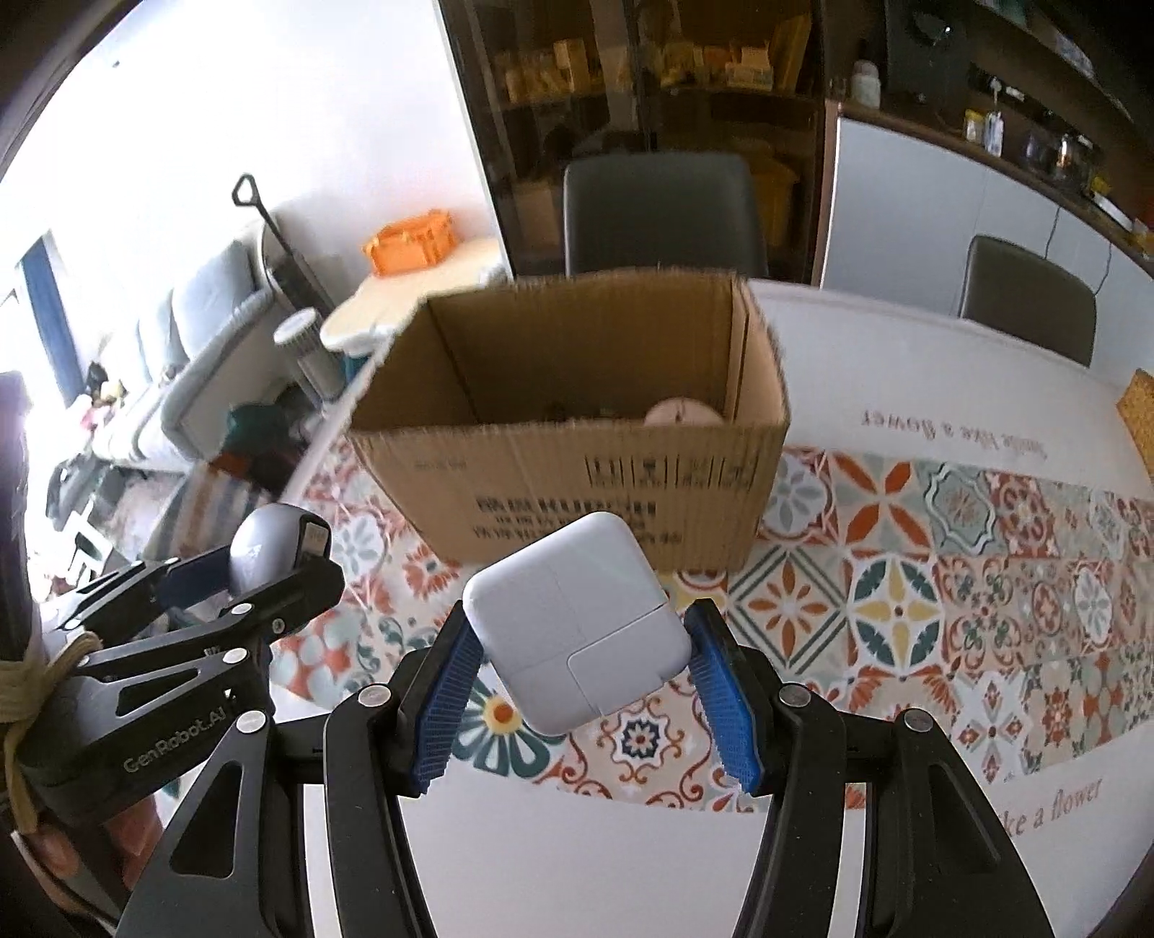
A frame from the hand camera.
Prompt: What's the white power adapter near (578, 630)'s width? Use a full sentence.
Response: Measured across, the white power adapter near (578, 630) comes to 1.6 in.

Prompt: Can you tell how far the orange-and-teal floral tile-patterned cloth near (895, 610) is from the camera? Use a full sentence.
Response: The depth at the orange-and-teal floral tile-patterned cloth near (895, 610) is 10.2 in.

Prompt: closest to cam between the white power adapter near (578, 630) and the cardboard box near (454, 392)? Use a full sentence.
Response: Of the white power adapter near (578, 630) and the cardboard box near (454, 392), the shallower in depth is the white power adapter.

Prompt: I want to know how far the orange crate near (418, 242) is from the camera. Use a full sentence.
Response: The distance from the camera to the orange crate near (418, 242) is 47.6 in.

